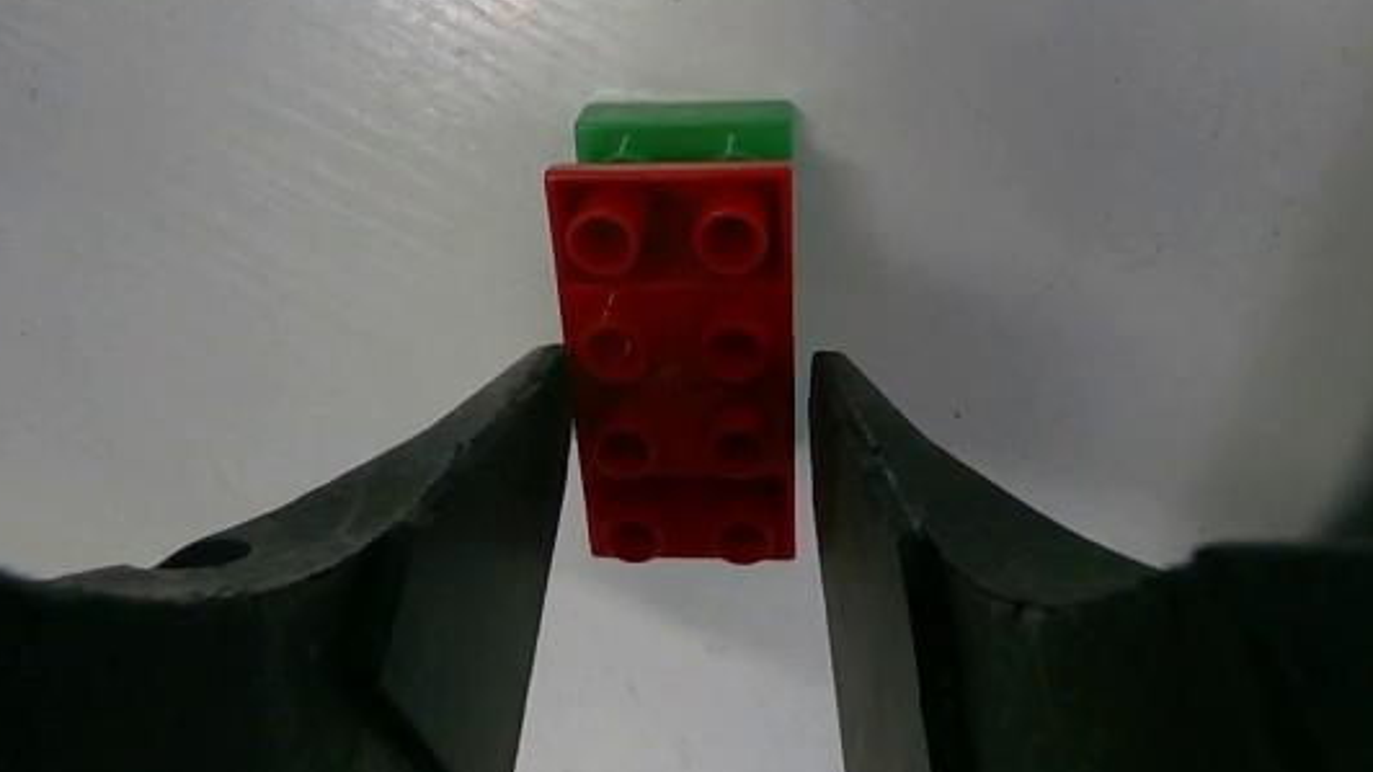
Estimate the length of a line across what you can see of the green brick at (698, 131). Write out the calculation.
True size ≈ 3.1 cm
Endpoints: (576, 131), (793, 131)
Apparent size = 793 - 576 = 217 px
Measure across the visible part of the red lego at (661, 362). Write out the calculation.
True size ≈ 3.1 cm
Endpoints: (571, 364), (793, 361)
Apparent size = sqrt((793 - 571)^2 + (364 - 361)^2) = 222 px
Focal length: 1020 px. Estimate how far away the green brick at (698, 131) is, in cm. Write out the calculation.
Depth = focal length * true size / apparent size = 1020 * 3.1 / 217 = 14.6 cm
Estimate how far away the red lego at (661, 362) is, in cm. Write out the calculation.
Depth = focal length * true size / apparent size = 1020 * 3.1 / 222 = 14.2 cm
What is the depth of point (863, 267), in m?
0.161
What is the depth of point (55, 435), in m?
0.187
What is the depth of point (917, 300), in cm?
16.3
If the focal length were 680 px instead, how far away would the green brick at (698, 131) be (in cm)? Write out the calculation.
Depth = focal length * true size / apparent size = 680 * 3.1 / 217 = 9.7 cm
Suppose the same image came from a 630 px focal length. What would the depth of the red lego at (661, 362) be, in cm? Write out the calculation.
Depth = focal length * true size / apparent size = 630 * 3.1 / 222 = 8.8 cm
